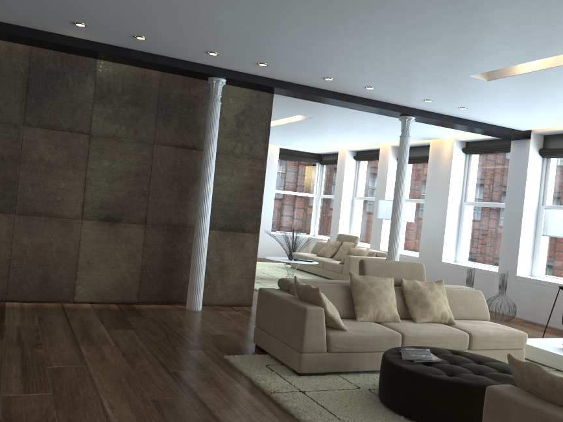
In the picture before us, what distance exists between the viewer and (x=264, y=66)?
263 inches

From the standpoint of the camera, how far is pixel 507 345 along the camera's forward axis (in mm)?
5620

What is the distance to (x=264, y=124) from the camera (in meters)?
7.75

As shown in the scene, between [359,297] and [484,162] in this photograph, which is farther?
[484,162]

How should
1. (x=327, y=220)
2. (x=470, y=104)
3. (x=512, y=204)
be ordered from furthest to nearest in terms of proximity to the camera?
1. (x=327, y=220)
2. (x=512, y=204)
3. (x=470, y=104)

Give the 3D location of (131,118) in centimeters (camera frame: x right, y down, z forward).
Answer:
(-182, -112, 701)

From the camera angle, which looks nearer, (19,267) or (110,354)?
(110,354)

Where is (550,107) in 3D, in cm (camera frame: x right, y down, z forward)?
(342, -132, 729)

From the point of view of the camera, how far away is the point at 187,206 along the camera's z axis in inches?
289

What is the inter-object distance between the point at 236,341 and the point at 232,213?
89.0 inches

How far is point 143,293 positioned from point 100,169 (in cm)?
161

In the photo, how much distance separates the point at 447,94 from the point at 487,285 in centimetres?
407

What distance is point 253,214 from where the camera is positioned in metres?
7.74

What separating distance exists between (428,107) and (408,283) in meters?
3.24

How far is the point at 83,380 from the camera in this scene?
4.11 meters

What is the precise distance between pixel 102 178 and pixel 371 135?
614 cm

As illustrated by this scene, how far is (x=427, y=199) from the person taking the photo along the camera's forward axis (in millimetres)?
11422

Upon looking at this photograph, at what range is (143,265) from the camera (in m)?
7.14

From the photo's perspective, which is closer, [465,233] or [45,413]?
[45,413]

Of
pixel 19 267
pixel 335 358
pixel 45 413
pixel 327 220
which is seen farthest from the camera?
pixel 327 220

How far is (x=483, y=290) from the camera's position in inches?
389

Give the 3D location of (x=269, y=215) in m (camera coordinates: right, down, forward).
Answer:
(-0.32, 0.12, 15.26)

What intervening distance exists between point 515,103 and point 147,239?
4944mm
